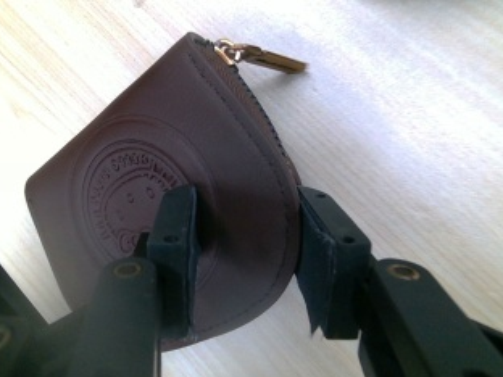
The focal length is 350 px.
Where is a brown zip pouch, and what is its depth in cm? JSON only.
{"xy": [182, 132], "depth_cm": 11.6}
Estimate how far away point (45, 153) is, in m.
0.170
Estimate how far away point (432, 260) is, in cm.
12.2
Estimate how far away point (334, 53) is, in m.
0.124
